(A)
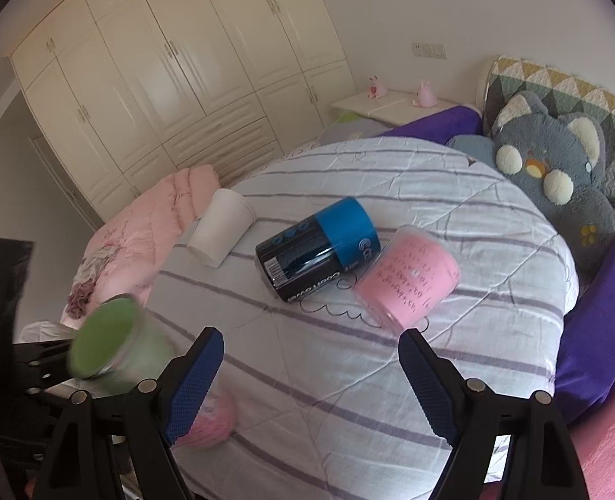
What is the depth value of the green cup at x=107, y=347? It's 10.7 cm away.
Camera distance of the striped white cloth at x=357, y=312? The striped white cloth at x=357, y=312 sits about 23.1 cm away.
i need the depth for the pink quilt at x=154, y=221 It's 103.5 cm away.
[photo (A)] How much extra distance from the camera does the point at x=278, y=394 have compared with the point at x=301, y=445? Around 3.8 cm, I think.
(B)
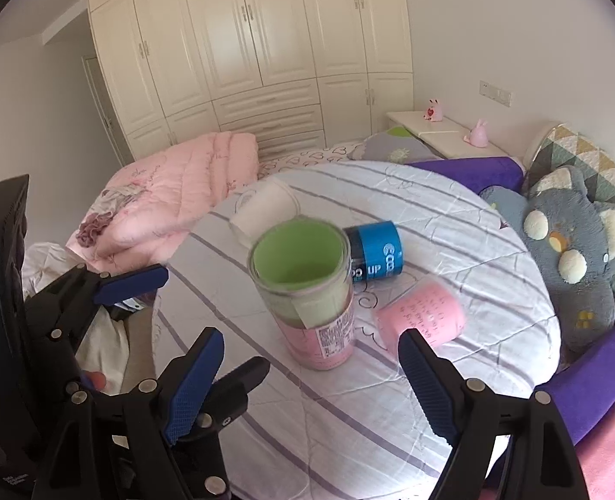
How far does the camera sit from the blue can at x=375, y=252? The camera is 27.3 cm from the blue can at x=375, y=252.
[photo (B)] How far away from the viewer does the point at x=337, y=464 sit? About 16.7 cm from the camera.
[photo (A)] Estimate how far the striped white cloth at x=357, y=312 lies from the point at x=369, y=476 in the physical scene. About 14.2 cm.
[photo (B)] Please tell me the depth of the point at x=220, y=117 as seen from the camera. Close to 177.7 cm.
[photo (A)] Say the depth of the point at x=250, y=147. The depth is 194.7 cm.
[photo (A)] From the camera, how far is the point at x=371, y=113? Approximately 129.5 cm.
